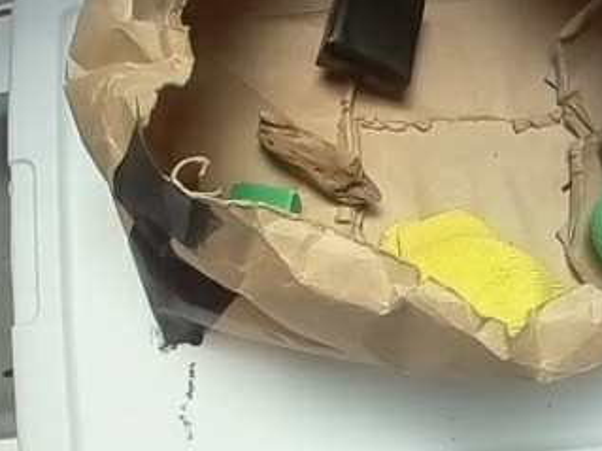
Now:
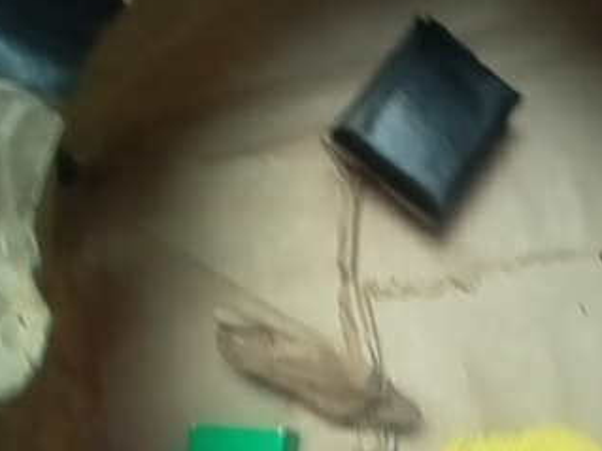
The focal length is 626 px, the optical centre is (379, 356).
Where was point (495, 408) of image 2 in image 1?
[428, 207]
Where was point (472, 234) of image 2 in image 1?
[431, 97]
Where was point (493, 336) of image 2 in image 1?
[434, 162]
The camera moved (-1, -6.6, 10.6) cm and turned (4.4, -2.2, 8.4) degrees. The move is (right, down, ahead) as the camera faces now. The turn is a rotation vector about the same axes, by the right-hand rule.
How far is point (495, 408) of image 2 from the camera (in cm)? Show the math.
Match in image 1: (428, 207)
Lens distortion: small
Without the rotation = (428, 207) rotated by (-4.4, 2.2, -8.4) degrees = (433, 249)
Shift in y = 249 - 408 = -159 px
Pixels from centre = 249 - 356 = -107 px
Depth = (focal length × move down - pixels from centre × move ahead) / shift = (626 × (-6.6) - (-107) × 10.6) / (-159) = (-4131.6 - (-1134.2)) / (-159) = -2997.4 / (-159) = 18.9 cm
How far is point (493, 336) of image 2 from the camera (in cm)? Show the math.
Match in image 1: (434, 162)
Lens distortion: small
Without the rotation = (434, 162) rotated by (-4.4, 2.2, -8.4) degrees = (432, 205)
Shift in y = 205 - 336 = -131 px
Pixels from centre = 205 - 356 = -151 px
Depth = (focal length × move down - pixels from centre × move ahead) / shift = (626 × (-6.6) - (-151) × 10.6) / (-131) = (-4131.6 - (-1600.6)) / (-131) = -2531 / (-131) = 19.3 cm
